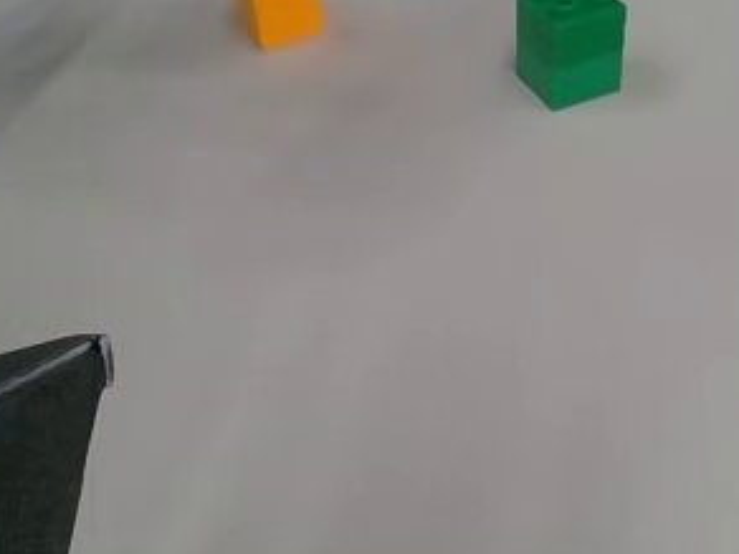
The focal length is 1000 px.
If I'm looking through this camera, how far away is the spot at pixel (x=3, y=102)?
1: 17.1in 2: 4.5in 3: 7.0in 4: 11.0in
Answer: 1
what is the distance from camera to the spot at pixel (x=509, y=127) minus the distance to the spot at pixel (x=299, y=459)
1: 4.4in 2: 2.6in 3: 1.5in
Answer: 1
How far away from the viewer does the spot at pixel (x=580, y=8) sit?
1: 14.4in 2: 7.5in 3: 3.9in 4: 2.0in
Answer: 1
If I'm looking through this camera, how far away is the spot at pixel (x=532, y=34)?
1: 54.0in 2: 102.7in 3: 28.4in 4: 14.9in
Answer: 4
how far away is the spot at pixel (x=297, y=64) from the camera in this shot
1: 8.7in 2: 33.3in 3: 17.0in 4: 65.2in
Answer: 3
